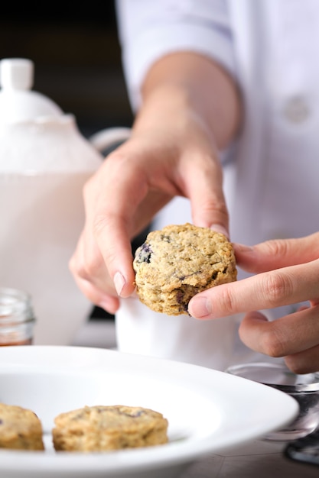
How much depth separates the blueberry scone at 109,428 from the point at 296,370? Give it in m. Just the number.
0.135
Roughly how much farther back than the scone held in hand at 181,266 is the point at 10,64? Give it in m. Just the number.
0.172
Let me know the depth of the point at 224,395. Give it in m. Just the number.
0.549
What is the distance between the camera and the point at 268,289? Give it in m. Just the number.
0.612
